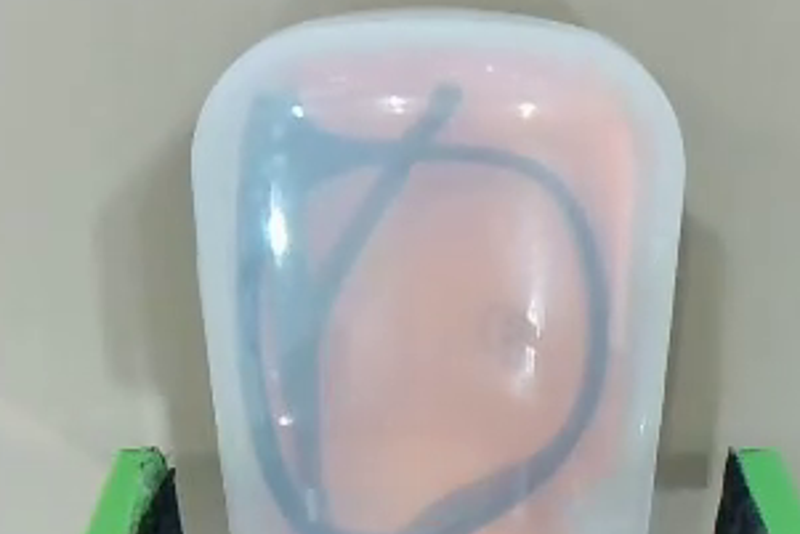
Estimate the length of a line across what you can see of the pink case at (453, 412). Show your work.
Actual size ≈ 6.4 cm
Edge pixels: (217, 416), (661, 409)
Size in pixels = √((661 - 217)² + (416 - 409)²) = 444 px
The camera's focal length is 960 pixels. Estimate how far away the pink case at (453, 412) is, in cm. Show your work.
Distance from the camera = focal length × actual size / size in pixels = 960 × 6.4 / 444 = 13.8 cm
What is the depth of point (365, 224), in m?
0.125
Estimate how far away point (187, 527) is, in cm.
15.8
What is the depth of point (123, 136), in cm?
13.6
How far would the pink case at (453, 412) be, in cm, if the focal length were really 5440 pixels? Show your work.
Distance from the camera = focal length × actual size / size in pixels = 5440 × 6.4 / 444 = 78.4 cm
